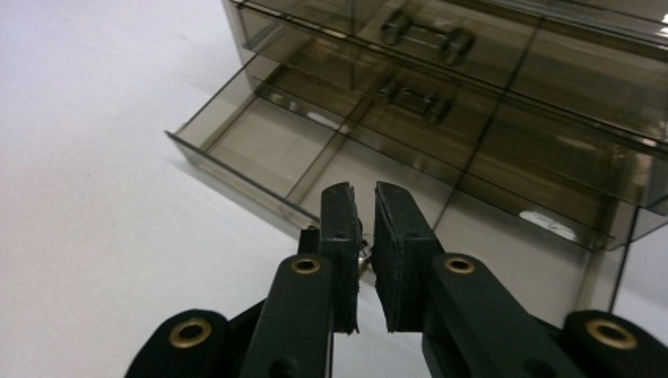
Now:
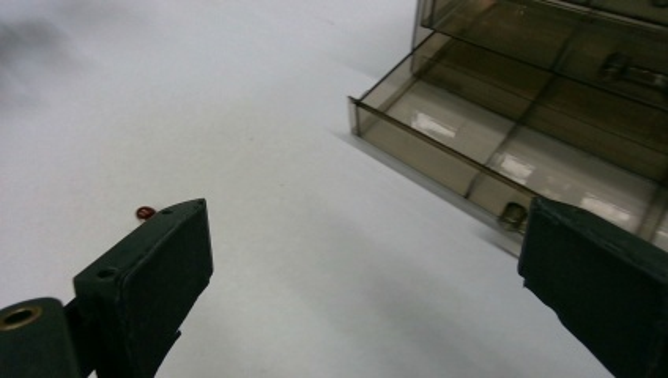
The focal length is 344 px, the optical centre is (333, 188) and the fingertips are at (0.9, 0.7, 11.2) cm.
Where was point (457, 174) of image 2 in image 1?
[270, 202]
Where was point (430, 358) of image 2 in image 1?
out of view
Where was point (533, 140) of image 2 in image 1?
[356, 153]
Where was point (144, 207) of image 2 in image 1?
out of view
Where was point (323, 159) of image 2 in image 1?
[158, 192]
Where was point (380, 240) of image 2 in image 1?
[203, 271]
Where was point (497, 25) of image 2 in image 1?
[313, 49]
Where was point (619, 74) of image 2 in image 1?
[390, 100]
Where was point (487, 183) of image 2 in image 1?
[293, 212]
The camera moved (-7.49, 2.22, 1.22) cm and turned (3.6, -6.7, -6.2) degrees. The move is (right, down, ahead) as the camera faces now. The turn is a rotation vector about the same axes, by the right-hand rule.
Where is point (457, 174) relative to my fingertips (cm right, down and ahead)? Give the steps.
In image 1: (270, 202)
Lens distortion: small
Without the rotation = (270, 202) rotated by (-3.6, 6.7, 6.2) degrees = (308, 219)
Disparity in x = 308 − 457 = -149 px
Pixels from centre = 308 − 333 = -25 px
Depth = (focal length × move right − pixels from centre × move ahead) / disparity = (344 × (-7.49) − (-25) × 1.22) / (-149) = (-2576.56 − (-30.5)) / (-149) = -2546.06 / (-149) = 17.1 cm
Right of the camera = (x − centre x) × depth / focal length = (457 − 333) × 17.1 / 344 = 6.2 cm
Down from the camera = (y − centre y) × depth / focal length = (174 − 188) × 17.1 / 344 = -0.7 cm
From the fingertips = (right, down, depth) − fingertips = (6.2, -0.7, 17.1) − (0.9, 0.7, 11.2) = (5.3, -1.4, 5.9) cm
If I closed now, would that point be between the fingertips? no
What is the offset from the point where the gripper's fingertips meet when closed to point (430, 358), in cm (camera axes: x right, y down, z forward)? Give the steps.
In image 1: out of view, so can't triangulate
Depth by eye ≈ 13.9 cm
Right of the camera = (x − centre x) × depth / focal length = (430 − 333) × 13.9 / 344 = 3.9 cm
Down from the camera = (y − centre y) × depth / focal length = (358 − 188) × 13.9 / 344 = 6.9 cm
From the fingertips = (right, down, depth) − fingertips = (3.9, 6.9, 13.9) − (0.9, 0.7, 11.2) = (3.0, 6.2, 2.7) cm
If I closed now, would that point be between the fingertips? no
